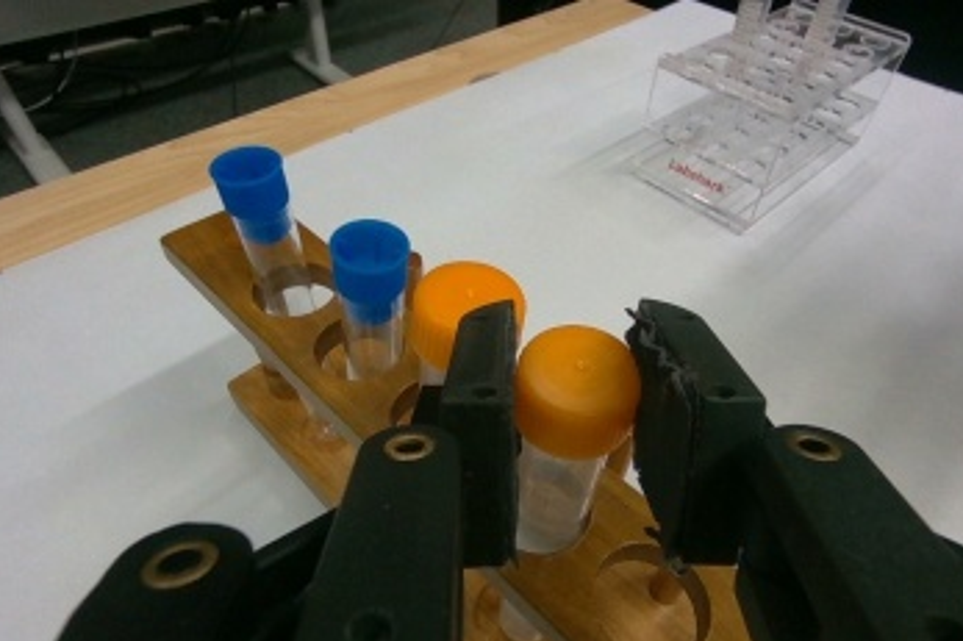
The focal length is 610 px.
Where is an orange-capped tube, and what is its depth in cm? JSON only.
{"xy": [464, 284], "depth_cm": 10.1}
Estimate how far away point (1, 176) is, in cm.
132.8
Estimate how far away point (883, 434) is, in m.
0.250
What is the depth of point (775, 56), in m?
0.333
